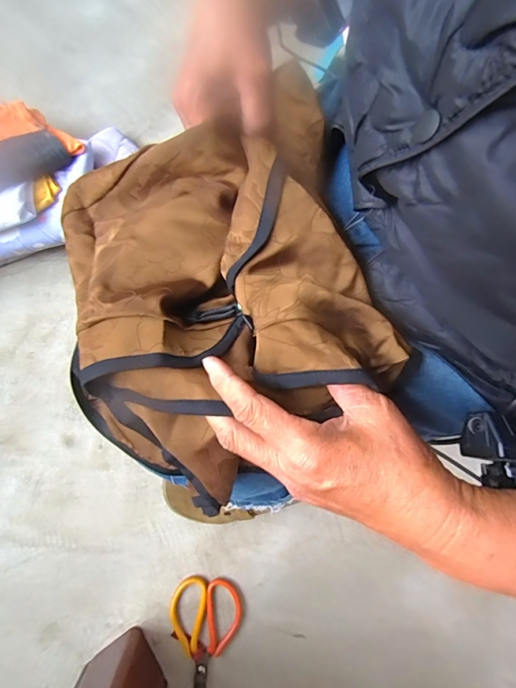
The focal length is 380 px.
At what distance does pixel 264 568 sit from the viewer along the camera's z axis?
67.2cm

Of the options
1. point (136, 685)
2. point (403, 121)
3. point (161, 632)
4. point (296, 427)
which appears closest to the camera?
point (403, 121)

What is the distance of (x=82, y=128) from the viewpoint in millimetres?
813

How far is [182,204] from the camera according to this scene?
27.2 cm

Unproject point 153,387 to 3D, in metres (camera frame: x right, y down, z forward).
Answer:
(-0.072, 0.028, 0.255)

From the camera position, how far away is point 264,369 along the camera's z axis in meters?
0.25

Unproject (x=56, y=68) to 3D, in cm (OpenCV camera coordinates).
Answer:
(-47.4, -65.2, 78.0)

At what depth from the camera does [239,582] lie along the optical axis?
66.3 centimetres

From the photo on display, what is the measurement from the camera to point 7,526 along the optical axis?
2.083 ft

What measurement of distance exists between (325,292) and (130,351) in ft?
0.45

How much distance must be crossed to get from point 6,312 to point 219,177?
0.62 metres

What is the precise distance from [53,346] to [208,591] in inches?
19.55

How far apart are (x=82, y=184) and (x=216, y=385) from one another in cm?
20.4

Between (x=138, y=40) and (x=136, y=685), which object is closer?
(x=136, y=685)

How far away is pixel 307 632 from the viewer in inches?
26.22

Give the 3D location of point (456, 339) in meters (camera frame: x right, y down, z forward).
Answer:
(0.134, -0.006, 0.271)

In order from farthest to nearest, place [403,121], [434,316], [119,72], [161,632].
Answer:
[119,72], [161,632], [434,316], [403,121]

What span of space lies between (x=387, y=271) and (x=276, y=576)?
0.59 m

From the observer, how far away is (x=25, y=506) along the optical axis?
2.106ft

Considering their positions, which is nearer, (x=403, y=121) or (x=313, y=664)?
(x=403, y=121)

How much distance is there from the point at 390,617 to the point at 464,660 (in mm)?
125

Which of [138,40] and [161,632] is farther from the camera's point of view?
[138,40]

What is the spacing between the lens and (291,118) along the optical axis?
27.5 cm
